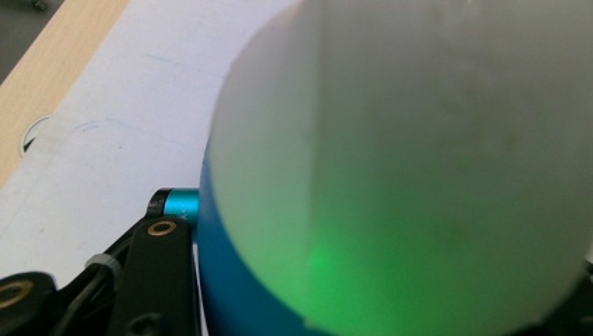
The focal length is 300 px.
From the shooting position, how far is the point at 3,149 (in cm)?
27.8

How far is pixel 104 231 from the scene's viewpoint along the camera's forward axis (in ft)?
0.782

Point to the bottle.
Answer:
(420, 174)

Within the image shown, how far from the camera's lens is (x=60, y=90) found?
291 millimetres

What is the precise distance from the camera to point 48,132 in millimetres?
266

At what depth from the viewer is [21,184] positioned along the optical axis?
0.827 feet

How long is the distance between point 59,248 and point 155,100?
14.2 cm

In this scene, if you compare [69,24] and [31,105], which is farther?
[69,24]

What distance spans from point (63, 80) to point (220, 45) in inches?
6.22

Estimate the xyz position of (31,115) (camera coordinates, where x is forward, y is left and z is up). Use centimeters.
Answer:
(28.6, 25.2, 5.0)

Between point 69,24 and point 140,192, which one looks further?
point 69,24

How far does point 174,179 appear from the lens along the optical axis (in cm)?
24.9

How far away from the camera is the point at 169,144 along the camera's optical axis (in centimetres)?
25.9

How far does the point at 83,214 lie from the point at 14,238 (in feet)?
0.178

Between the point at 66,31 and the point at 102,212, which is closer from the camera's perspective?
the point at 102,212

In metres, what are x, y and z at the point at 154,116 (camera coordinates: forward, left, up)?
(0.267, 0.126, 0.045)

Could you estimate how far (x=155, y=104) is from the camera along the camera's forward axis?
0.889ft

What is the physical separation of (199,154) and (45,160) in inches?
5.26
